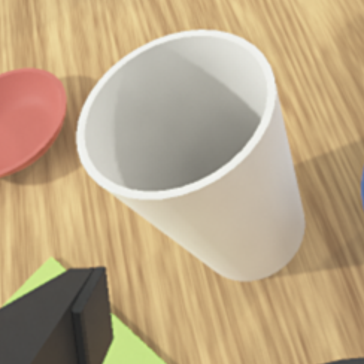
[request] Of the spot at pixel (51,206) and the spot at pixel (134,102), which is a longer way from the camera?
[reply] spot at pixel (51,206)
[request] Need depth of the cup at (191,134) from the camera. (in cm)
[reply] 30.8
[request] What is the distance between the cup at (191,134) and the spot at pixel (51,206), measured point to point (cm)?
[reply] 11.5
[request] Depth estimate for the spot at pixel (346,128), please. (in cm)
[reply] 34.0
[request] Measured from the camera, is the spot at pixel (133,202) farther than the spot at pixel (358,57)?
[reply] no
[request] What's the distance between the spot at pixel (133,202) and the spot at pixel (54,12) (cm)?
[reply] 28.4
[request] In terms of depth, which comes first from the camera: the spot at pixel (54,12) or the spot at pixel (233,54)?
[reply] spot at pixel (233,54)
